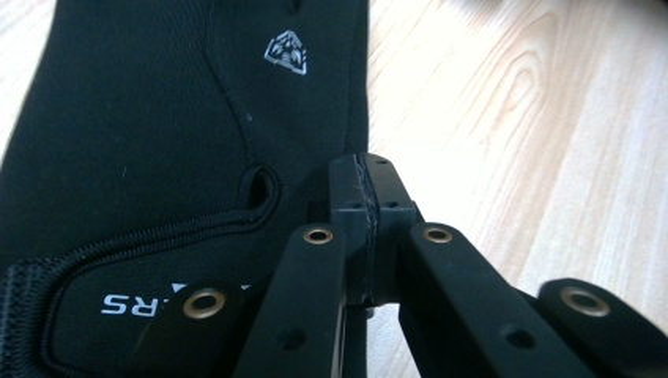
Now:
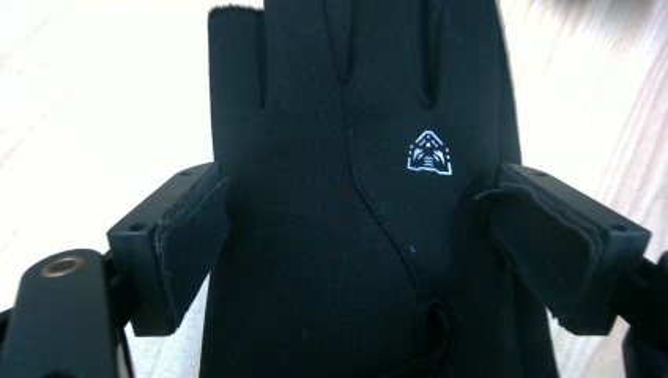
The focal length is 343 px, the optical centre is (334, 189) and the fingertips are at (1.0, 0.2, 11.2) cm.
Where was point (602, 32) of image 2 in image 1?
[462, 12]
